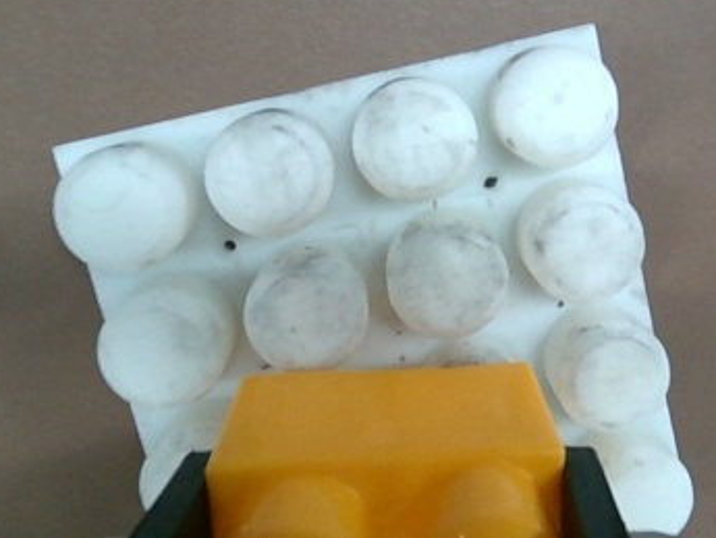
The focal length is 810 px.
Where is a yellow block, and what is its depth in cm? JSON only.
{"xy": [370, 491], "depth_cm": 13.3}
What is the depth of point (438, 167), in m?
0.170
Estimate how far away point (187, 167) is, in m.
0.177
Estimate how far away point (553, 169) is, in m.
0.179
